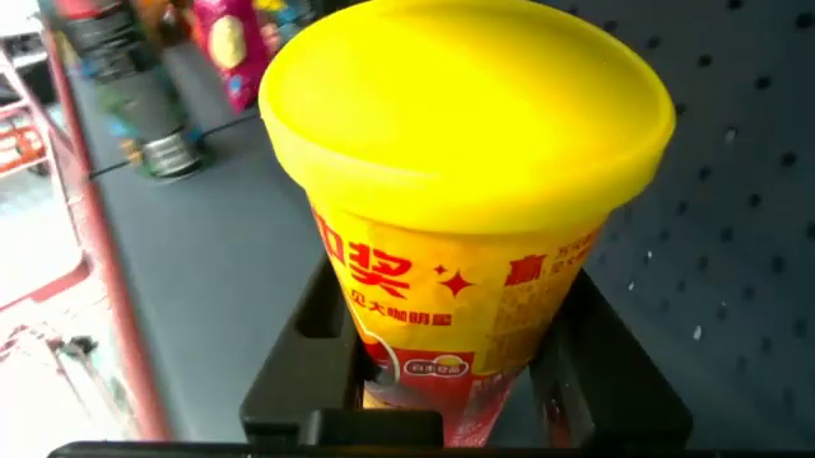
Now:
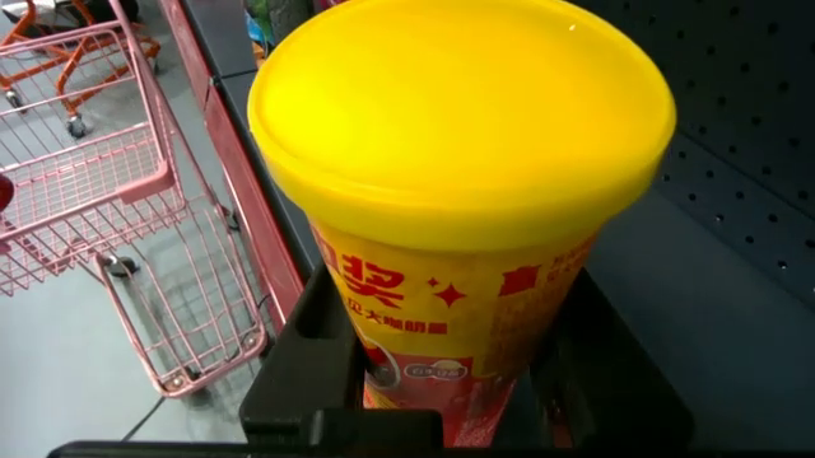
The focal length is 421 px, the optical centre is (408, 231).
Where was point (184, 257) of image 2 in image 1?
hidden
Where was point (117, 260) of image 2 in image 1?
[68, 340]
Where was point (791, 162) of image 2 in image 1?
[682, 223]
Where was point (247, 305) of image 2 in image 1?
hidden
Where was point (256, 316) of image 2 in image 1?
hidden
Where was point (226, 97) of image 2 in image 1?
[103, 194]
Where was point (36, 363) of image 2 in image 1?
out of view
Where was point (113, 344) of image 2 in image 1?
[68, 433]
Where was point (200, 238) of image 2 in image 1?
hidden
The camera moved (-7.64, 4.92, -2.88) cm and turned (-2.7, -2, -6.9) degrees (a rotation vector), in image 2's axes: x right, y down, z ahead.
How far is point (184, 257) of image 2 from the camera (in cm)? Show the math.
In image 1: hidden, so can't triangulate
Depth by eye ≈ 135.5 cm
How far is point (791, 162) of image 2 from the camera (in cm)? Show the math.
In image 1: (682, 223)
Lens distortion: small
Without the rotation = (682, 223) rotated by (2.7, 2, 6.9) degrees = (704, 237)
Disparity in x = 704 - 791 = -87 px
Pixels from centre = 704 - 408 = 296 px
Depth = (focal length · move right - pixels from centre · move ahead) / disparity = (421 · (-7.64) - 296 · (-2.88)) / (-87) = (-3216.44 - (-852.48)) / (-87) = -2363.96 / (-87) = 27.2 cm
